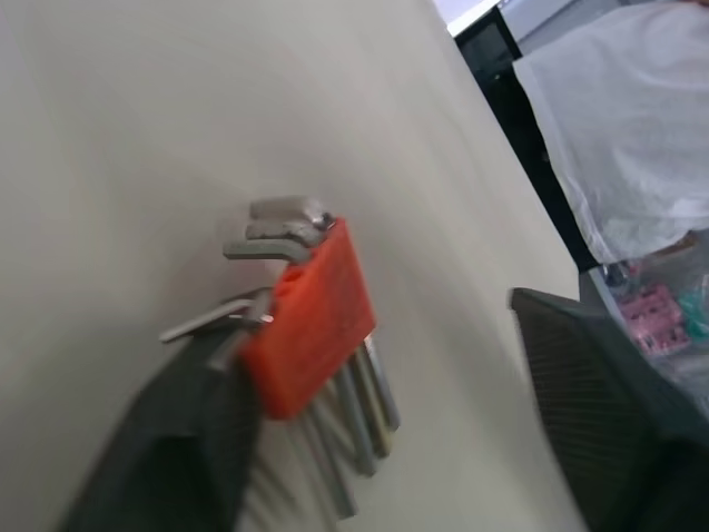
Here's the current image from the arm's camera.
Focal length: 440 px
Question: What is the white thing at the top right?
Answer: It is a piece of white cloth.

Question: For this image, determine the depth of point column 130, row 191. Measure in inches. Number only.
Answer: 3.7

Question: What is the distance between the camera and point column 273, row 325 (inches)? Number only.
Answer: 3.0

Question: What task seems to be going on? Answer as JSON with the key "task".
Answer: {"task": "picking up or placing a set of hex keys with a gripper"}

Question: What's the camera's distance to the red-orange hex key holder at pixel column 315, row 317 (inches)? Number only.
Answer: 3.5

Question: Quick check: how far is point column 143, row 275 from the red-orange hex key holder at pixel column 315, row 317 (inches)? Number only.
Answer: 1.4

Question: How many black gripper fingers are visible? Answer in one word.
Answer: Two

